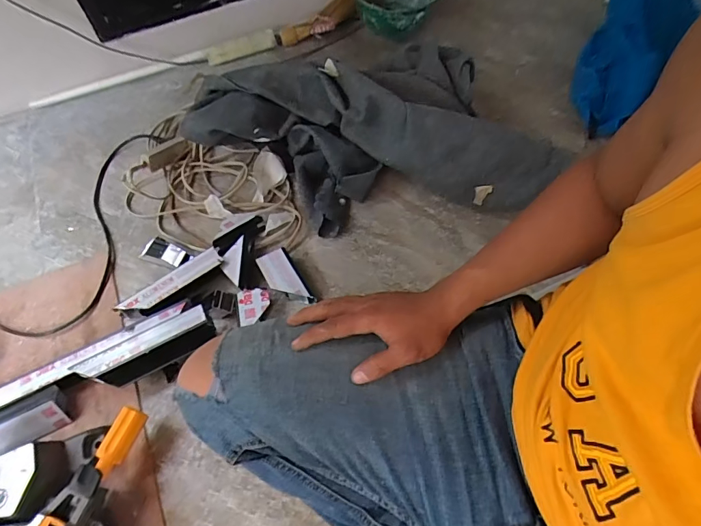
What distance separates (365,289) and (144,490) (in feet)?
1.58

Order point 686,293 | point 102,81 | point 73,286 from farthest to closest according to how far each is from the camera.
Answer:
1. point 102,81
2. point 73,286
3. point 686,293

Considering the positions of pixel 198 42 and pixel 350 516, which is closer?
pixel 350 516

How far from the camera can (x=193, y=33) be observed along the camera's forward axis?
112.4cm

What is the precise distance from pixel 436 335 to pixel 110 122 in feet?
3.36

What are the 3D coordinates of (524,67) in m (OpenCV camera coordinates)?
(0.451, -0.505, 1.093)

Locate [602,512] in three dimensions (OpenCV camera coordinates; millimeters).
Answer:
(176, 174, 294)

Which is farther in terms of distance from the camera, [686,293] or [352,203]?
[352,203]

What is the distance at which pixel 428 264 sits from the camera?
82.1 centimetres

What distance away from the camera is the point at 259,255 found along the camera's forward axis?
825 millimetres

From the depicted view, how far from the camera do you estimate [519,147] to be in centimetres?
81.2

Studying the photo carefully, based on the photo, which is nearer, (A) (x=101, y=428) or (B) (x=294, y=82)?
(A) (x=101, y=428)

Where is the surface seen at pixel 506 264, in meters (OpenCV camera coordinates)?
(0.169, 0.002, 0.456)

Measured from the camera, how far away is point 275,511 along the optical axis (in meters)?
0.62

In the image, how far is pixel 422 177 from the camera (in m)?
0.90

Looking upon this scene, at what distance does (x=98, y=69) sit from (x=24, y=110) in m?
0.21

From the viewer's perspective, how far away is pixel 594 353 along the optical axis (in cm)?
29.6

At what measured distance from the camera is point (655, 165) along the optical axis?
390 millimetres

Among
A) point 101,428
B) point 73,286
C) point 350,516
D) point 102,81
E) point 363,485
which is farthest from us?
point 102,81

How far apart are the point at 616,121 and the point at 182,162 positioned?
99.2 centimetres

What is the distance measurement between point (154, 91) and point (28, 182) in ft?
1.21

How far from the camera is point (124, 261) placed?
85.5 centimetres

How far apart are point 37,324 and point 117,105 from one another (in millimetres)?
592
